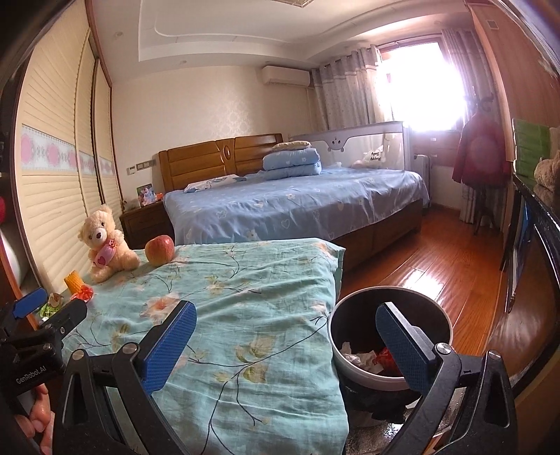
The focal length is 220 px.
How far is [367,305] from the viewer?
0.36 meters

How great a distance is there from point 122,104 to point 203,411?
309.7cm

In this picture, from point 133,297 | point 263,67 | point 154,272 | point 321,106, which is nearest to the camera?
point 133,297

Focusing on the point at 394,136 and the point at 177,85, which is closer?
the point at 394,136

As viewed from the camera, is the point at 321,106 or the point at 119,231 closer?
the point at 119,231

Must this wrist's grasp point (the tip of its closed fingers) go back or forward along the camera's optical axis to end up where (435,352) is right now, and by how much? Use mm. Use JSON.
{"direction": "back", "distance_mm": 69}

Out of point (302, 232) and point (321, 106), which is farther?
point (321, 106)

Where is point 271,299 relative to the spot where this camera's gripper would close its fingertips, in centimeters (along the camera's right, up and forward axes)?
(-2.2, -6.2, 22.3)

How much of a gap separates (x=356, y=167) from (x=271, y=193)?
58.65 inches

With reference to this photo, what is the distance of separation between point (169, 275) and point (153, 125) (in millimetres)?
2531

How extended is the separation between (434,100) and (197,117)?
2.95 metres

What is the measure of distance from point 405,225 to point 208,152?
7.689 feet

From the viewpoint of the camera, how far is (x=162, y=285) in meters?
0.44

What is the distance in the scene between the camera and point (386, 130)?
1640 millimetres

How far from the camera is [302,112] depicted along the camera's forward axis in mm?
3084

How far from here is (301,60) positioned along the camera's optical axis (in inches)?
94.56

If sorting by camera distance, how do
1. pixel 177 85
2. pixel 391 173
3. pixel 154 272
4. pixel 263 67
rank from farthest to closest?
1. pixel 263 67
2. pixel 177 85
3. pixel 391 173
4. pixel 154 272

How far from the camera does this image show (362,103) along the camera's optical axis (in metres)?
2.33

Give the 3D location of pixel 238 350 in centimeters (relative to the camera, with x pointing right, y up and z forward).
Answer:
(-6.0, -14.5, 25.3)

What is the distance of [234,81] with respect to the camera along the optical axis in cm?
239.8

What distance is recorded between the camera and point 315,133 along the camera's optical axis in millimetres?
2446

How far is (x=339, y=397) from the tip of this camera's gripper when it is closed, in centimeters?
15.5

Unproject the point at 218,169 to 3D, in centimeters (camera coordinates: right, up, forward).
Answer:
(-83.1, 90.4, 255.3)

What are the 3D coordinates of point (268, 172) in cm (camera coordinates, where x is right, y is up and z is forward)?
(-14.4, 63.6, 196.0)

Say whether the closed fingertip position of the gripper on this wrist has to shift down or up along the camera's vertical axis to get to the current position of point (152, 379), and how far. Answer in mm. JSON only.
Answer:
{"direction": "down", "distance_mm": 18}

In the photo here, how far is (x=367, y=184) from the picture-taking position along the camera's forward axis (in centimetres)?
115.2

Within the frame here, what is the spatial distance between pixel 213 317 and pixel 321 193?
787mm
